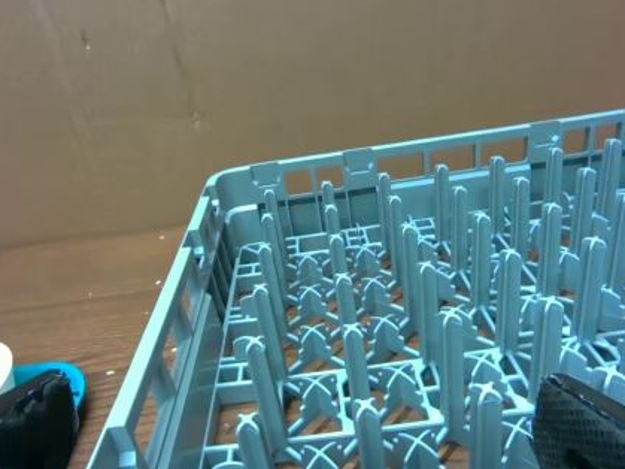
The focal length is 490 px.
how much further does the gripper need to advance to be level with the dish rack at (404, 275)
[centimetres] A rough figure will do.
25 centimetres.
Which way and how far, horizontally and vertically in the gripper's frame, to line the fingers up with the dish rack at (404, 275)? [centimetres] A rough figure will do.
8 centimetres to the right; 12 centimetres down.
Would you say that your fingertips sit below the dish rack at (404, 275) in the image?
Yes.
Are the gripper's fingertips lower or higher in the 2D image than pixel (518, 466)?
Higher.
